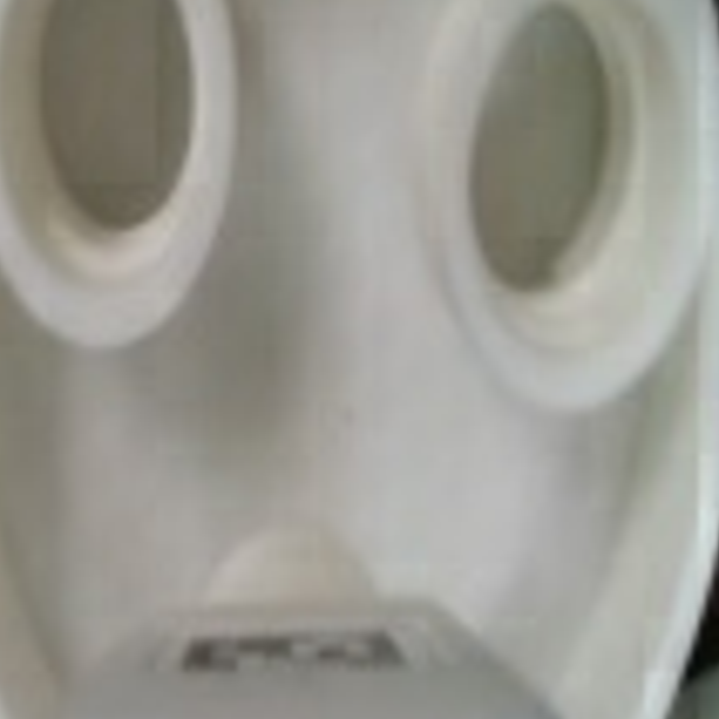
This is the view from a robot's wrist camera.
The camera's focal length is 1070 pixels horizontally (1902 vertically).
Give me the depth of the spot at (457, 23). Use centimeters.
Approximately 14.3 centimeters.
Checking: how far is the spot at (668, 186) from my camera right now? Use centimeters.
Approximately 14.1 centimeters.
What's the camera's distance to the spot at (600, 688)? Use centimeters.
Approximately 14.9 centimeters.
